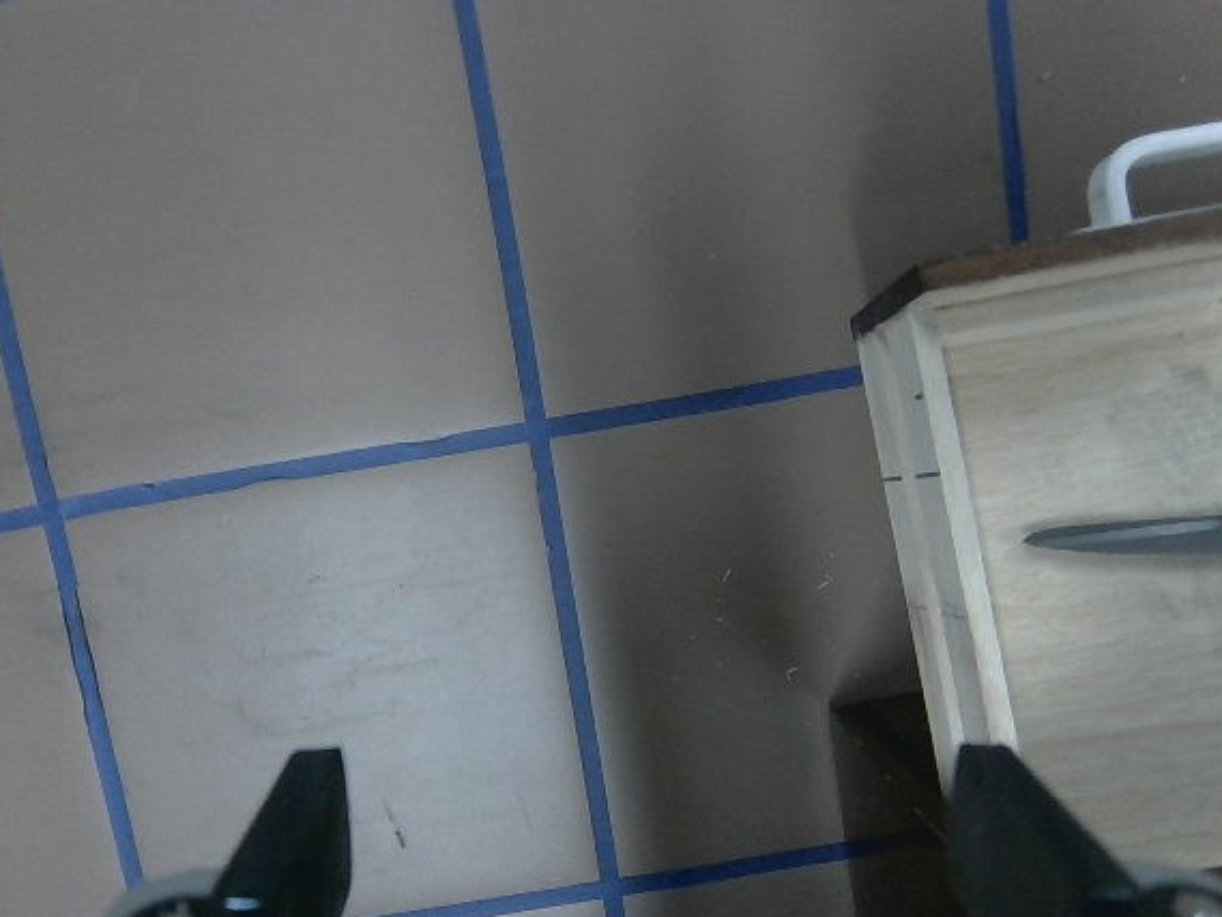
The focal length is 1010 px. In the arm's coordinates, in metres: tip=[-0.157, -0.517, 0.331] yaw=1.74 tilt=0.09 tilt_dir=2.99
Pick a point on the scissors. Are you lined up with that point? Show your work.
Scissors: at (1193, 535)
Going straight down, the gripper lands at: (599, 512)
Offset right in the image ≈ 0.213 m
Offset up in the image ≈ 0.002 m
Image right, in the arm's axes = (cos(yaw), sin(yaw)) = (cos(1.74), sin(1.74)) = (-0.168, 0.986)
Image up, in the arm's axes = (-sin(yaw), cos(yaw)) = (-0.986, -0.168)
Move = offset right * image right + offset up * image up = 0.213 * (-0.168, 0.986) + 0.002 * (-0.986, -0.168) = (-0.038, 0.210) m
New position = tip + move = (-0.157, -0.517) + (-0.038, 0.210) = (-0.195, -0.307) m
Distance to move = sqrt((-0.038)^2 + 0.210^2) = 0.213 m
Lined up (within 0.02 m)? 0.213 >= 0.02, so no
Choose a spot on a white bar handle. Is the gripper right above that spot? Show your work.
White bar handle: at (1216, 138)
Going straight down, the gripper lands at: (599, 512)
Offset right in the image ≈ 0.205 m
Offset up in the image ≈ 0.139 m
Image right, in the arm's axes = (cos(yaw), sin(yaw)) = (cos(1.74), sin(1.74)) = (-0.168, 0.986)
Image up, in the arm's axes = (-sin(yaw), cos(yaw)) = (-0.986, -0.168)
Move = offset right * image right + offset up * image up = 0.205 * (-0.168, 0.986) + 0.139 * (-0.986, -0.168) = (-0.171, 0.179) m
New position = tip + move = (-0.157, -0.517) + (-0.171, 0.179) = (-0.328, -0.338) m
Distance to move = sqrt((-0.171)^2 + 0.179^2) = 0.248 m
Lined up (within 0.02 m)? 0.248 >= 0.02, so no
